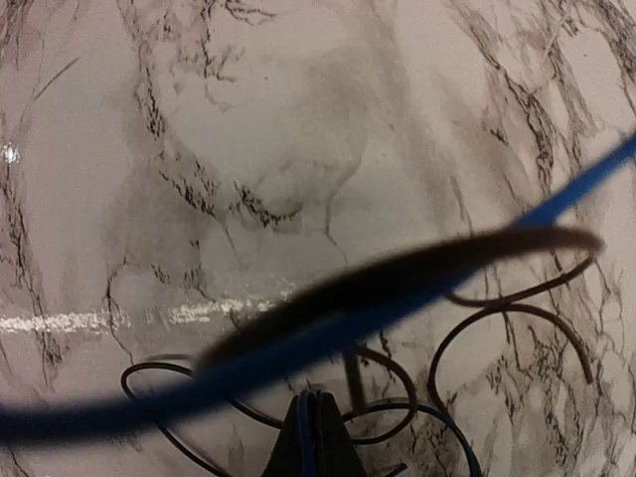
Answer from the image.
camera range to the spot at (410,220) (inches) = 4.0
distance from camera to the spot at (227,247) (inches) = 4.0
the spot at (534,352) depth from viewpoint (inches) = 3.7
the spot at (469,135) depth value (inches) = 4.0
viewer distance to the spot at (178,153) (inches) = 4.1
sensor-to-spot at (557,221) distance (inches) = 3.9
